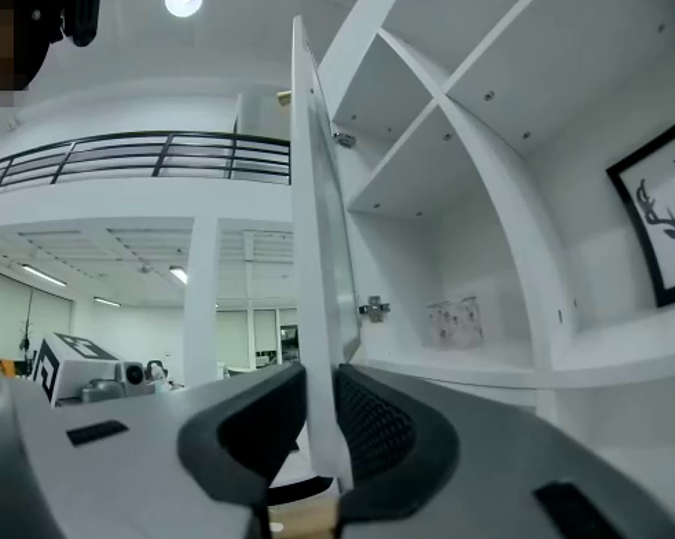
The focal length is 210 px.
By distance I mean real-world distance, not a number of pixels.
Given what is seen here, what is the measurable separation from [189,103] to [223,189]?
226.9 centimetres

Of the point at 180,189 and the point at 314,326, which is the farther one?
the point at 180,189

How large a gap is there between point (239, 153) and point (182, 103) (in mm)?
1673

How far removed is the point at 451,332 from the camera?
30.9 centimetres

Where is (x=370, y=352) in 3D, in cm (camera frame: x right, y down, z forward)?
(6.0, 14.9, 35.9)

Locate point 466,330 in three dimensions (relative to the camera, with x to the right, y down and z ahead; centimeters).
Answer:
(20.6, 9.8, 29.9)

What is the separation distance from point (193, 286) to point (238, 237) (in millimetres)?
925

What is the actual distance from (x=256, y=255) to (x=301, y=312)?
2.790 meters

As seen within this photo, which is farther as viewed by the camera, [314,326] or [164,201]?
[164,201]

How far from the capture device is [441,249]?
481 millimetres

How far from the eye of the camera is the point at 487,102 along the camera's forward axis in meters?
0.194

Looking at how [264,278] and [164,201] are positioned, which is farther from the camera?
[264,278]

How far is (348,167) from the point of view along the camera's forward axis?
0.480m

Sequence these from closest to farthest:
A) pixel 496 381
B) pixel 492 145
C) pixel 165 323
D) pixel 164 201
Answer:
pixel 496 381
pixel 492 145
pixel 164 201
pixel 165 323

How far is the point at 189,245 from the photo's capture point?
2.394 m

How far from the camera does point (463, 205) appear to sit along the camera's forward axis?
418 mm

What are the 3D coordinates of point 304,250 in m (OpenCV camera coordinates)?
(-0.018, -0.010, 0.114)

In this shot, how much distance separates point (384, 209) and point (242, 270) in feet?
10.024

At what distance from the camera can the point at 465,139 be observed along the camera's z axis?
182 millimetres

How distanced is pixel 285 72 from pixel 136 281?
4.494 metres

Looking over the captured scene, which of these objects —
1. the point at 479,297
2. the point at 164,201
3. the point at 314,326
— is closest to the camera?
the point at 314,326

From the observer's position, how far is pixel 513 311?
1.040 feet

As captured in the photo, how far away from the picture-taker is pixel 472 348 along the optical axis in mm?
287
